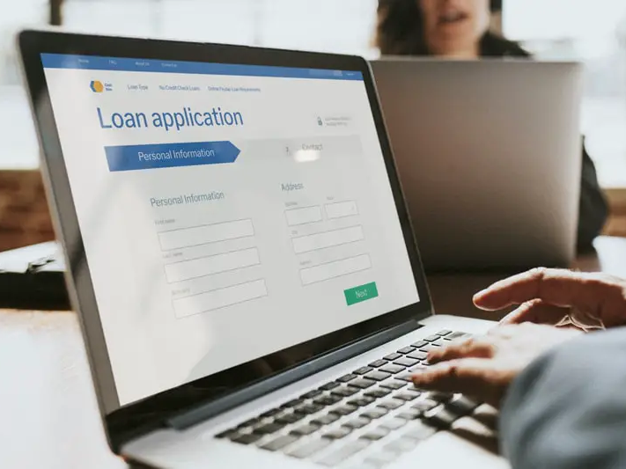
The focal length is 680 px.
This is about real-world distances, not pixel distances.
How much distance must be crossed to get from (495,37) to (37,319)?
1.61m

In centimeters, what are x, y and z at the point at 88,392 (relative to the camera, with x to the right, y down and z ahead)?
(-19, 13, 58)

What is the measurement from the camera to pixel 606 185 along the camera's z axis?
2473 millimetres

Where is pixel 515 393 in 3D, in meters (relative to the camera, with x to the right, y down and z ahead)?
(0.12, 0.09, 0.39)

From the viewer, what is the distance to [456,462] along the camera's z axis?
42 centimetres

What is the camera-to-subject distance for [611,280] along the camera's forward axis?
0.67m

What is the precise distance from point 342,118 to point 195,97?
0.67 feet

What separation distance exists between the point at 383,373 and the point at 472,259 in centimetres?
50

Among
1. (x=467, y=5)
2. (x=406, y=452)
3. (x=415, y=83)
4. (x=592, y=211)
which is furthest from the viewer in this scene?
(x=467, y=5)

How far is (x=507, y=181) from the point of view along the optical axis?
100 cm

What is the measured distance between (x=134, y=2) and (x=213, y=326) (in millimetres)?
2782

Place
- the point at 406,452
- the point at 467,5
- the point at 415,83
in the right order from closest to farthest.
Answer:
the point at 406,452
the point at 415,83
the point at 467,5

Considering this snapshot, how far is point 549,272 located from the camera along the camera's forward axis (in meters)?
0.71

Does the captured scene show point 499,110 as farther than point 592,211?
No

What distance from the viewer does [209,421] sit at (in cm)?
49

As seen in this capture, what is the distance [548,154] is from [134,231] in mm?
682

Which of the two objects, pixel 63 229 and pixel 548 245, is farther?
pixel 548 245

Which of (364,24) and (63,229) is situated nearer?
(63,229)

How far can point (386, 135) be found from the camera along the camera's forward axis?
2.68 feet

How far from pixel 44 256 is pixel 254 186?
49 centimetres

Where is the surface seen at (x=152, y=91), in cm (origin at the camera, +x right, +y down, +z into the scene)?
(-14, -12, 58)

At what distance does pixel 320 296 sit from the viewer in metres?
0.66

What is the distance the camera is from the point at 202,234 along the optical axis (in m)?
0.57
